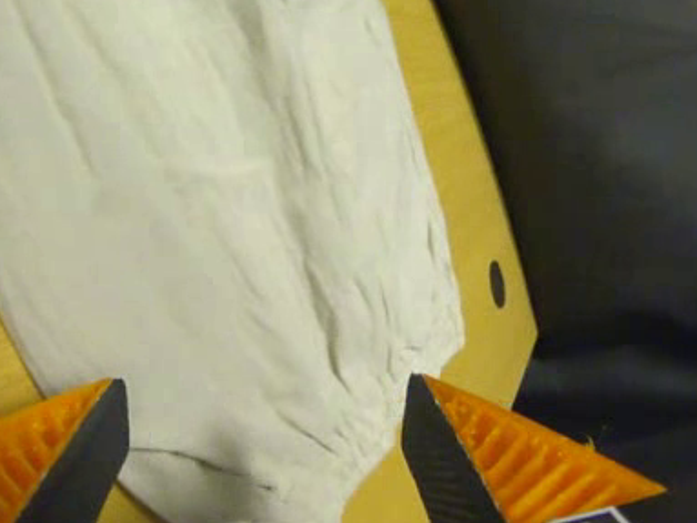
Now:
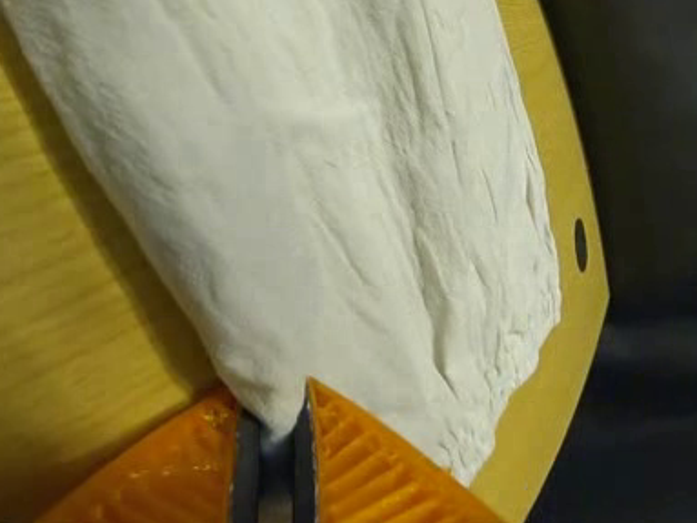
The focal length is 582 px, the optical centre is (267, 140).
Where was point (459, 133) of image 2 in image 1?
[342, 188]
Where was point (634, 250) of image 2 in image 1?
[558, 290]
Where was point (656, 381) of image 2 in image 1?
[594, 406]
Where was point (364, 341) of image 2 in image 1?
[258, 341]
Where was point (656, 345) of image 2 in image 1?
[588, 374]
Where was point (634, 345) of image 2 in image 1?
[567, 376]
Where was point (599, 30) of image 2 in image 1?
[511, 87]
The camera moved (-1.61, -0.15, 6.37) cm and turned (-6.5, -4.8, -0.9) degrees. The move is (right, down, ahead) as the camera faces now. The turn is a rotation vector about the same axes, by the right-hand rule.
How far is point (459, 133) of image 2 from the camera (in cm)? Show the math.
Same point in image 1: (342, 188)
Lens distortion: too large to triangulate
Depth: about 23.4 cm
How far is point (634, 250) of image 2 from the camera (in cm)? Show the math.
Same point in image 1: (558, 290)
Lens distortion: too large to triangulate
Depth: about 60.1 cm
